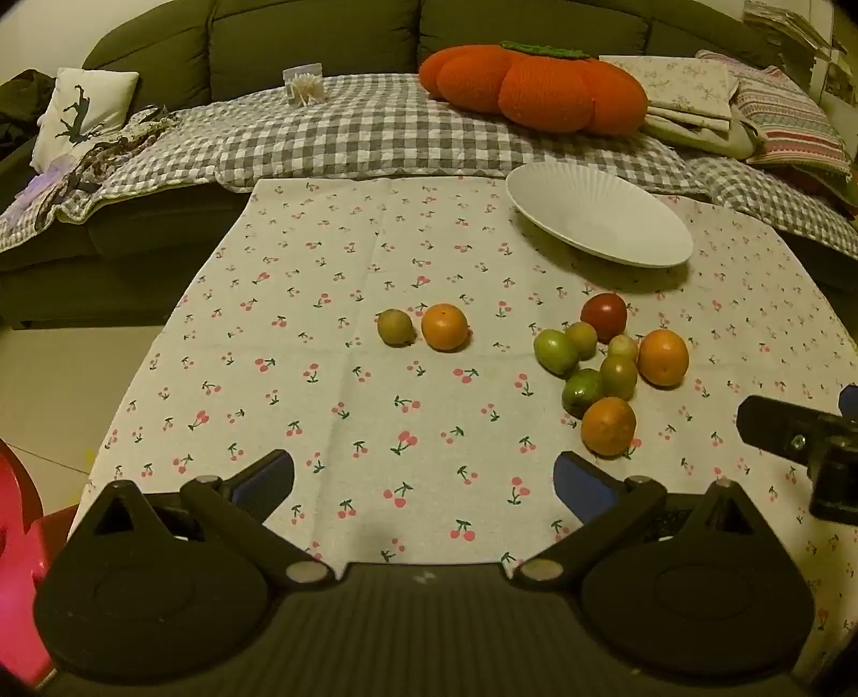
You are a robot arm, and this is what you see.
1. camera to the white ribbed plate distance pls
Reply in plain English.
The camera is 422 millimeters from the white ribbed plate.
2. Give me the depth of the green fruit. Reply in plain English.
296 millimeters from the camera.
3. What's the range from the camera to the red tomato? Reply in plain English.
The red tomato sits about 289 millimeters away.
